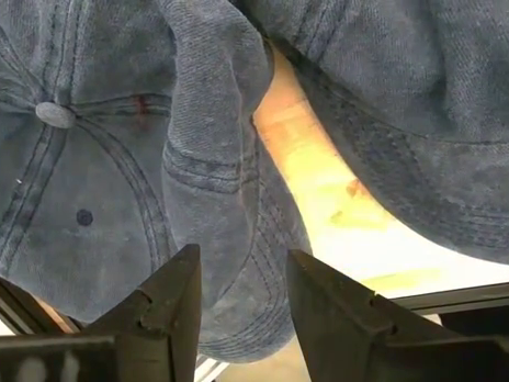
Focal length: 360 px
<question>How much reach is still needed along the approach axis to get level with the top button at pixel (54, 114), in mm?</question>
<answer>approximately 56 millimeters</answer>
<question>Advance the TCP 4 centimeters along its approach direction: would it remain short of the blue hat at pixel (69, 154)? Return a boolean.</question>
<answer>true</answer>
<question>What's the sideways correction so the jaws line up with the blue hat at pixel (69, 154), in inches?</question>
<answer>3.3 inches left</answer>
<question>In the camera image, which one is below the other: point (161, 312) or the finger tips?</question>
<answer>point (161, 312)</answer>
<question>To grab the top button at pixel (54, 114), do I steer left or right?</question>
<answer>left</answer>
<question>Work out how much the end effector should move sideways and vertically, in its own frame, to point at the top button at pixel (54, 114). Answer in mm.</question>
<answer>78 millimeters left, 39 millimeters up</answer>
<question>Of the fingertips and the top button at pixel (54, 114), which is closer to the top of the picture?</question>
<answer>the top button at pixel (54, 114)</answer>
